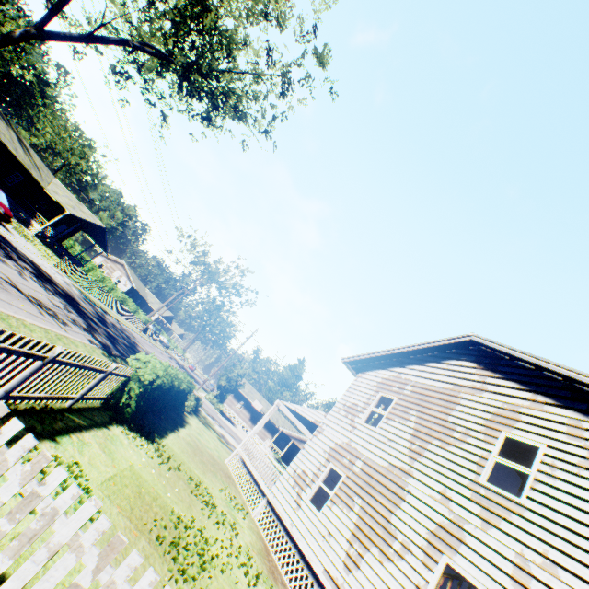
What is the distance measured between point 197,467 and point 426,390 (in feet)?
30.3

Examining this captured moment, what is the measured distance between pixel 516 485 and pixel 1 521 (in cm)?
1519

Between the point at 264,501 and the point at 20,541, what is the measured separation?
11937 millimetres

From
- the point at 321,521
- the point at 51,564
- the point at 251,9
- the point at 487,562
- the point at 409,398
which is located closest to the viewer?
the point at 51,564

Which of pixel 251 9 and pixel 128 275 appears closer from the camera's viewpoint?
pixel 251 9

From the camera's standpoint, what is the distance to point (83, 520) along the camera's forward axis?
2432 mm

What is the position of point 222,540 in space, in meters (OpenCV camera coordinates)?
(-1.89, 6.43, 7.69)

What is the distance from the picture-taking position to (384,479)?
9461 mm

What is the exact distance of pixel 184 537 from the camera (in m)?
6.24

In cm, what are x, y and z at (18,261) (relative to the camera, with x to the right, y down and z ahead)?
(-1443, -171, 1542)

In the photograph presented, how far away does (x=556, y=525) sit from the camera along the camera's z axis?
20.1ft

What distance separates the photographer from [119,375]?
8.01 metres

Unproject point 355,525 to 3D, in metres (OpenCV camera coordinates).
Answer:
(1.85, 6.99, 8.90)

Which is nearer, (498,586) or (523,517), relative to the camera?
(498,586)

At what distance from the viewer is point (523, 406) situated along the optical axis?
844cm

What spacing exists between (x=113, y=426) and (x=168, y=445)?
3195 millimetres

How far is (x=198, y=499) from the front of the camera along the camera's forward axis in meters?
8.70

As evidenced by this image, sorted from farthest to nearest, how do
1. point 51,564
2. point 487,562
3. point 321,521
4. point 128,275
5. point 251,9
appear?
point 128,275 → point 251,9 → point 321,521 → point 487,562 → point 51,564

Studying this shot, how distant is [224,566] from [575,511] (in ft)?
24.9

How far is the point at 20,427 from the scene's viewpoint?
256 centimetres

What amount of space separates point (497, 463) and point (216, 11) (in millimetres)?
24288

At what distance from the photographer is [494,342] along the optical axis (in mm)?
10062
